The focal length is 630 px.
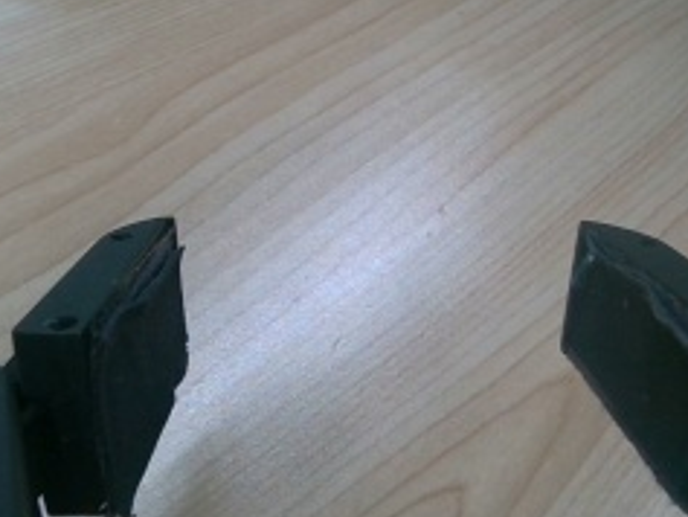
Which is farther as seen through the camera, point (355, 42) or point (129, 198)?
point (355, 42)

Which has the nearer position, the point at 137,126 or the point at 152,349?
the point at 152,349

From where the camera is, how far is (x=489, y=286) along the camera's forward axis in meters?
0.161

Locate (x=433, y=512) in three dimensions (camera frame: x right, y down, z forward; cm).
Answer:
(1.9, 5.3, 13.1)

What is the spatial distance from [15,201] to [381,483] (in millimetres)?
111

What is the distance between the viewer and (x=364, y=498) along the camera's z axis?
130mm

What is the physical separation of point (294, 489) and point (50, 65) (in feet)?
0.446

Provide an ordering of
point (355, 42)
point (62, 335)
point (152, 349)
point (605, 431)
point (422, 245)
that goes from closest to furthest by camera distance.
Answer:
point (62, 335), point (152, 349), point (605, 431), point (422, 245), point (355, 42)

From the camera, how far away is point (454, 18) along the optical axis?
0.215 m

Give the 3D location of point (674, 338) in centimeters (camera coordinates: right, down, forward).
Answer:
(4.1, 1.0, 7.9)

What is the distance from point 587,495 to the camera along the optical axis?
0.137 m

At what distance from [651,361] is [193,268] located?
0.342ft

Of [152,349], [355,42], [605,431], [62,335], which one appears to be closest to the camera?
[62,335]

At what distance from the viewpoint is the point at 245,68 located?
0.190 m

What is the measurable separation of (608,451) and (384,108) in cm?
11.1

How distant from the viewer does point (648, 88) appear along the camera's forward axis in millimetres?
210

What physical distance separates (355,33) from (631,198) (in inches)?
3.89

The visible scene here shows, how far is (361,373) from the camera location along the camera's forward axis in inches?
5.69

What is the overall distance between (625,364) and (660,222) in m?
0.105

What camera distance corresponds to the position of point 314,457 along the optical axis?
0.437 ft

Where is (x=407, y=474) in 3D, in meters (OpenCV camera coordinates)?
(0.014, 0.046, 0.134)

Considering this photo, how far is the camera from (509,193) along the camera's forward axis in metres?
0.178

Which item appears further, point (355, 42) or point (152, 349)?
point (355, 42)
